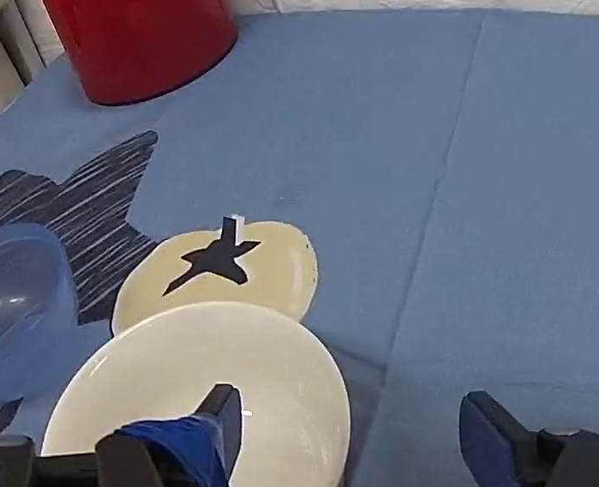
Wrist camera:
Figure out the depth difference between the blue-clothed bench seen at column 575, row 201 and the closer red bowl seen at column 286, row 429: about 8.9 cm
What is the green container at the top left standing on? The container at the top left is red, not green, and it stands on the blue cloth.
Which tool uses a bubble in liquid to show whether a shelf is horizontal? A spirit level
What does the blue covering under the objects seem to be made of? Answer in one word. Fabric
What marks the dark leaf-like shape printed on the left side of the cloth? It is covered with thin, pale, streaky lines.
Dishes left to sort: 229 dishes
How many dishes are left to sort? There are 229 dishes left to sort.
